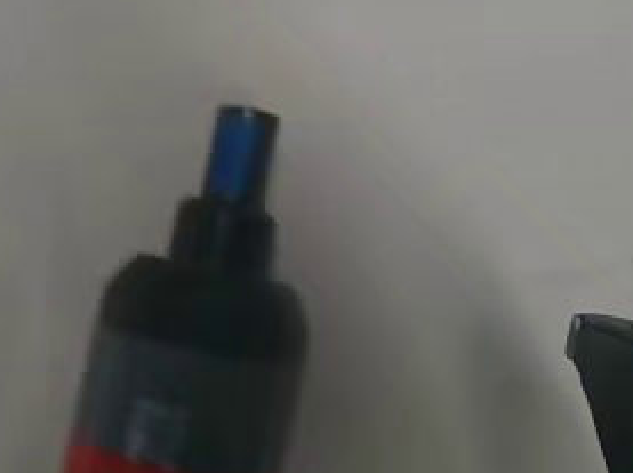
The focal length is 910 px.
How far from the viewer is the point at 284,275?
0.526 ft

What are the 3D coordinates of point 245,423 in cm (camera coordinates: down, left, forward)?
(2.8, 1.0, 13.3)

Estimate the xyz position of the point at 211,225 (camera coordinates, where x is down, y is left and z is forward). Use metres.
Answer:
(-0.002, 0.017, 0.144)

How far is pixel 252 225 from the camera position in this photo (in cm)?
14.2

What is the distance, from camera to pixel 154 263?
0.476ft

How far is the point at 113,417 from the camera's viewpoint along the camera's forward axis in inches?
5.32

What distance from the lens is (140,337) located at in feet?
0.446

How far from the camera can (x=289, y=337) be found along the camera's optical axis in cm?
13.8

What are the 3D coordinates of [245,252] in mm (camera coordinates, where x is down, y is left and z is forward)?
(2, 11, 141)

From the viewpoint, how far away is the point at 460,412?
0.154m

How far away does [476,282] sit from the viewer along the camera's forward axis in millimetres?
157

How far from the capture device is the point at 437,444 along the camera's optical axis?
0.503ft
